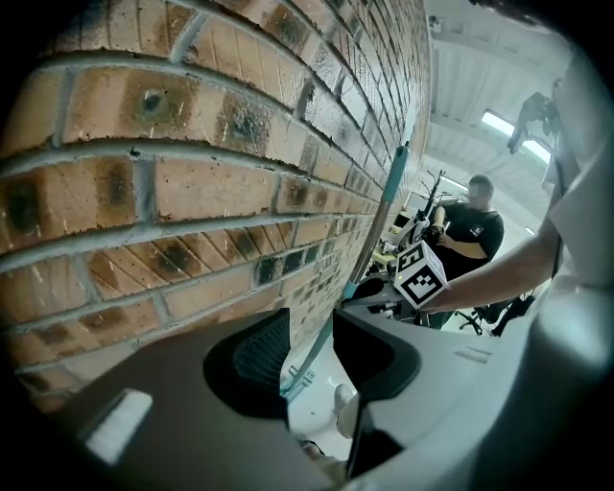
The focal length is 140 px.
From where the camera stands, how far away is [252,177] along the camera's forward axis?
13.3 centimetres

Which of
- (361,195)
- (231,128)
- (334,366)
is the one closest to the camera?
(231,128)

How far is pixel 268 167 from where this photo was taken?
5.51 inches

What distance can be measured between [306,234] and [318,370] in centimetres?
116.9

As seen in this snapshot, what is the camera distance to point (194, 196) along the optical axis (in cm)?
9.8

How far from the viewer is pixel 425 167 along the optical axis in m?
2.91

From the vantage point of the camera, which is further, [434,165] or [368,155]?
[434,165]

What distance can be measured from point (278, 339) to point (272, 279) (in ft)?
0.56

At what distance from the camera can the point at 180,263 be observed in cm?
11.0

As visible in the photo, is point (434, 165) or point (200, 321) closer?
point (200, 321)

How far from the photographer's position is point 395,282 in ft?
0.67

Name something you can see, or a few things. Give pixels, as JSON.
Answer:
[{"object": "mop handle", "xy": [388, 200]}, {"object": "seated person", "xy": [476, 230]}]

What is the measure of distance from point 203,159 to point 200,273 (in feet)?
0.37

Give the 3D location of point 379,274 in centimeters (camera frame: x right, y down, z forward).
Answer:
(15.4, 7.1, 29.4)

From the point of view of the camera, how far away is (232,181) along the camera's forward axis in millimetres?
119

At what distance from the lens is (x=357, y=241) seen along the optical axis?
63.9cm

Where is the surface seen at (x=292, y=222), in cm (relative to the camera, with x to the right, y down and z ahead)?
(-2.6, -2.9, 21.8)
